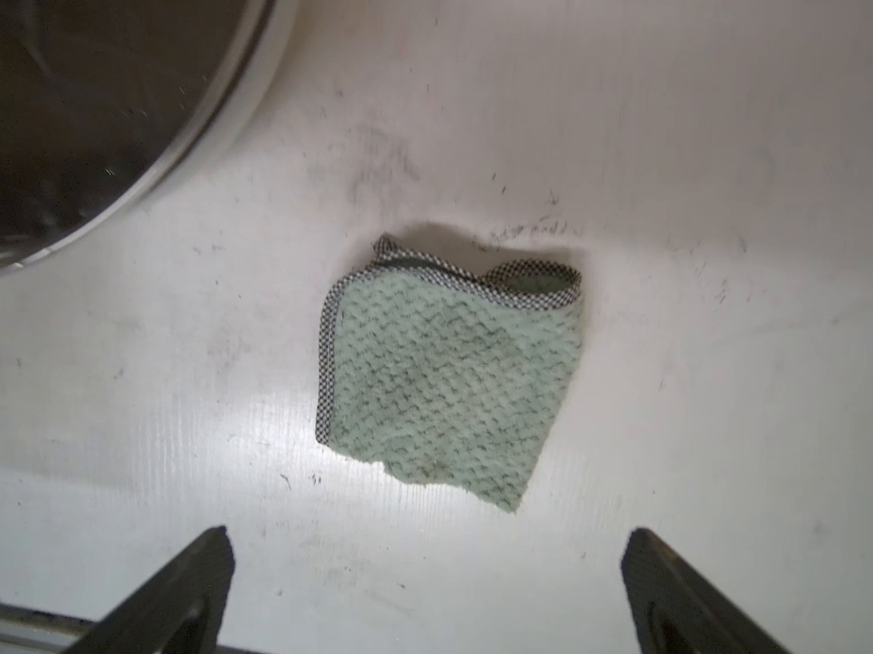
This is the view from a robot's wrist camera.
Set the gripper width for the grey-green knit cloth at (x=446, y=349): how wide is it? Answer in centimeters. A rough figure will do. It measures about 15 centimetres.
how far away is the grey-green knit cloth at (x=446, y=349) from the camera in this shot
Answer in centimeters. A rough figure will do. Depth: 23 centimetres.
